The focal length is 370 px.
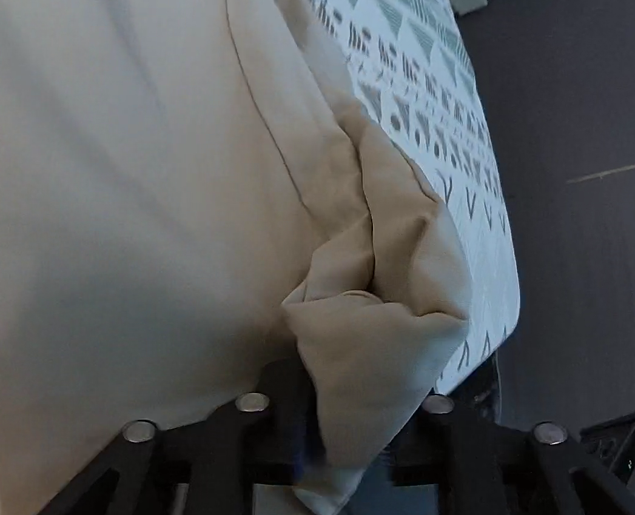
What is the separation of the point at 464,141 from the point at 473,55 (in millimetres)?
1185

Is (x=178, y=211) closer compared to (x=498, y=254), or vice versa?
(x=178, y=211)

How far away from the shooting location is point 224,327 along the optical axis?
0.409ft

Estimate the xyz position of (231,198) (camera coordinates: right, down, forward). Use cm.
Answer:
(-3.3, -2.2, 13.7)

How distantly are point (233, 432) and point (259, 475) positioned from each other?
0.037ft

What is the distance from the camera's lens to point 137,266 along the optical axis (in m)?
0.108

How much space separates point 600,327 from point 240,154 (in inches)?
56.16

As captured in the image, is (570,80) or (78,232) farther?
(570,80)

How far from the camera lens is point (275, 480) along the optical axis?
70 millimetres

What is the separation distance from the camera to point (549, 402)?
119.1 centimetres

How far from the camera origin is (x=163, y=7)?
119 mm

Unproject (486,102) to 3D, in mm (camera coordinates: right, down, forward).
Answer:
(686, -631, 1306)

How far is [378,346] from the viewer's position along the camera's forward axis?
7.9 cm

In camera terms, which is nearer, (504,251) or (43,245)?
(43,245)

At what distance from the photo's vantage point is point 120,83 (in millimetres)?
107

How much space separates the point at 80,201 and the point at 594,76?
1.556 meters

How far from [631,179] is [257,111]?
1.389 meters

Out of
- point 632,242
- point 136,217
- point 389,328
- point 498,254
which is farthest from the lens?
point 632,242

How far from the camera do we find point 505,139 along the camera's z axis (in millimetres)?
1273

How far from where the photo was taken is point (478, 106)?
0.575 m

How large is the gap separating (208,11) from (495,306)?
1.623ft

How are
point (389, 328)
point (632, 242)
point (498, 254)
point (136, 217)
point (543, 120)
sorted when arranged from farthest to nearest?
point (543, 120), point (632, 242), point (498, 254), point (136, 217), point (389, 328)

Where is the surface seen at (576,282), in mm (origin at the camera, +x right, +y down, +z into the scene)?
(939, 104, 1118)
